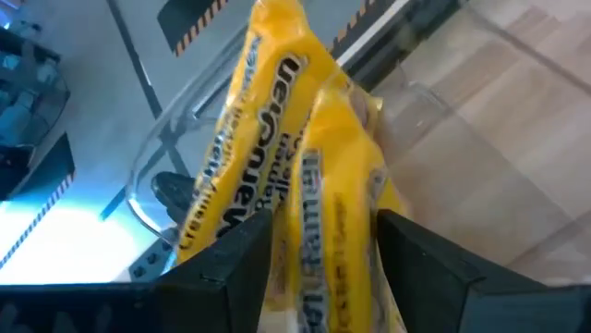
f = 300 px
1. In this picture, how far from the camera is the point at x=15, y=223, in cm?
That's 239.8 cm.
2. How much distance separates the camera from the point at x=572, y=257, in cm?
Around 14.2 cm.
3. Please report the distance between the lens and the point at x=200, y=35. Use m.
Roughly 1.679 m from the viewpoint.
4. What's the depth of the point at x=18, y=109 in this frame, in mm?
Close to 2328 mm.
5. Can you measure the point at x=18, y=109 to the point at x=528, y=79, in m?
My estimate is 3.208 m.
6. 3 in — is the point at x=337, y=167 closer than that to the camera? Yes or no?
No.
